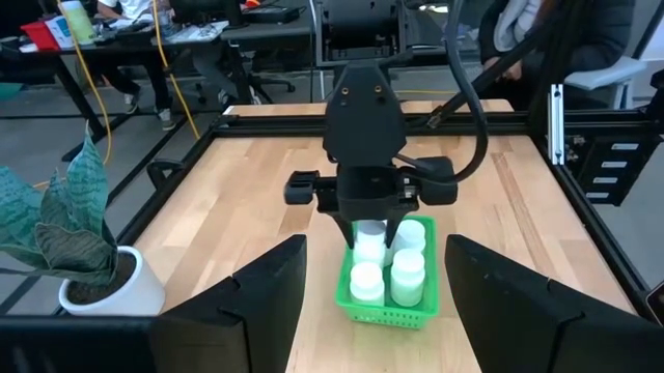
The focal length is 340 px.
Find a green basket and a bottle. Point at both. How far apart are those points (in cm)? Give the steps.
Green basket: at (392, 315), depth ≈ 37.7 cm
Bottle: at (367, 284), depth ≈ 37.2 cm
Gap across the image ≈ 4.7 cm
Depth gap = 37.7 − 37.2 = 0.5 cm
Straight-line distance = √(gap across the image² + depth gap²) = √(4.7² + 0.5²) = 4.7 cm
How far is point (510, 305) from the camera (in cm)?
6.9
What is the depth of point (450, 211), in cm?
55.4
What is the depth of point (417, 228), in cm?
43.3
